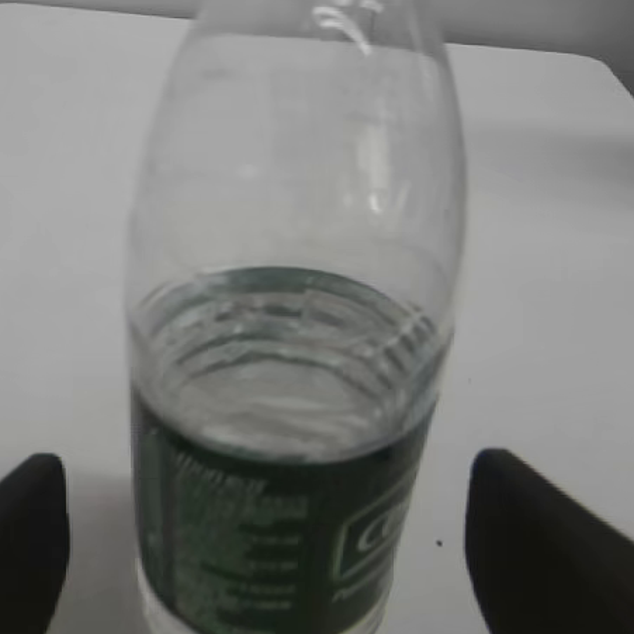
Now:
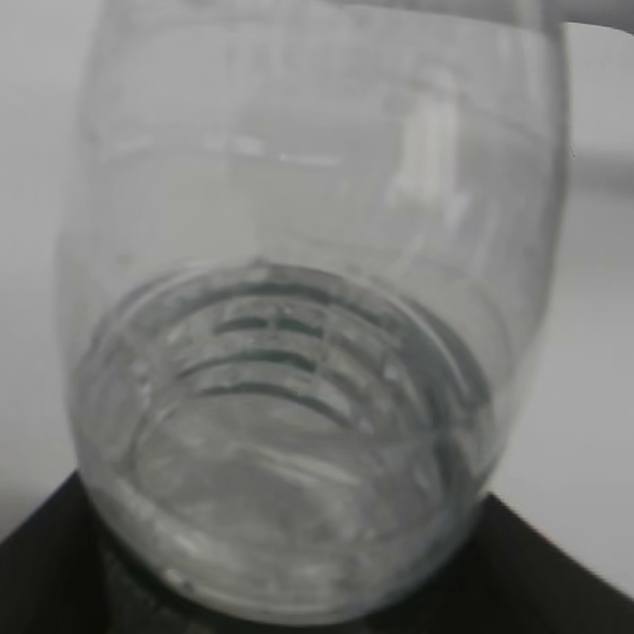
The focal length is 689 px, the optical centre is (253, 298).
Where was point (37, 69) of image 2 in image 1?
[54, 107]
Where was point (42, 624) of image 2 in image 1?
on the gripper
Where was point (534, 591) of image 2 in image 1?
on the gripper
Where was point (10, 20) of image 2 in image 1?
[25, 63]
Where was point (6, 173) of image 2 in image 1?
[36, 199]
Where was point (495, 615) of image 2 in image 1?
on the gripper
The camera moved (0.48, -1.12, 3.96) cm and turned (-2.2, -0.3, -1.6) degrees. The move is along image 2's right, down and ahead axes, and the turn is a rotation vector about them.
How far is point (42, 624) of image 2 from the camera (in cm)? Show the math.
Match in image 1: it moves with the camera, so can't triangulate
Estimated depth ~ 7.7 cm
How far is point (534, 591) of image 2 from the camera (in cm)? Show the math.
Match in image 1: it moves with the camera, so can't triangulate
Estimated depth ~ 7.7 cm
